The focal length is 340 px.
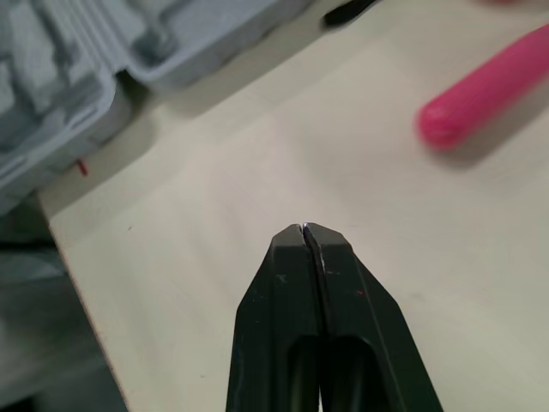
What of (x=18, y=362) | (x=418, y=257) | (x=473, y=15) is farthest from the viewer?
(x=18, y=362)

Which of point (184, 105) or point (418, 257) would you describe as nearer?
point (418, 257)

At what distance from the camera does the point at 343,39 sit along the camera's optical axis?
16.9 centimetres

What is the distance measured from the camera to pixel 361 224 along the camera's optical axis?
0.477 ft

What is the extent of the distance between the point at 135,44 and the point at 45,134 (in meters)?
0.067

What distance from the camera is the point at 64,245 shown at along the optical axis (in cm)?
16.8

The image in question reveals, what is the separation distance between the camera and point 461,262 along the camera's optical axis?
0.135 metres

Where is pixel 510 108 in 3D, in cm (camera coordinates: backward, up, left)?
(-14.4, 4.2, -10.2)

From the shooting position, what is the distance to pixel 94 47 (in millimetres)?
171

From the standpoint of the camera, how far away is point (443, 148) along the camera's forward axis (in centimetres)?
14.1

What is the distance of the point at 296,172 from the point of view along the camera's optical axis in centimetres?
15.6

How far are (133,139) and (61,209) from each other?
5.1 cm

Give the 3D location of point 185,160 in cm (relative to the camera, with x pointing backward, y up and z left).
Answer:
(-16.7, 2.3, 4.4)

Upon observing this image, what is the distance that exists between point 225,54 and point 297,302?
14.7cm

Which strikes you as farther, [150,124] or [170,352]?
[150,124]

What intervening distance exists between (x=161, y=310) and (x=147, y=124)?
0.304 feet

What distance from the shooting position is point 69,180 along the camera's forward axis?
6.82 inches

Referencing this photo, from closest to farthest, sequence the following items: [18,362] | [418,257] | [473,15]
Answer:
[418,257]
[473,15]
[18,362]

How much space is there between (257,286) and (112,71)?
0.148 metres

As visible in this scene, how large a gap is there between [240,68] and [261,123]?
3.3 cm

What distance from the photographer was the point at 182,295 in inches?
5.95

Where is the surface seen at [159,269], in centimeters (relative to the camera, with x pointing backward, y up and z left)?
(-15.6, -2.9, 5.3)
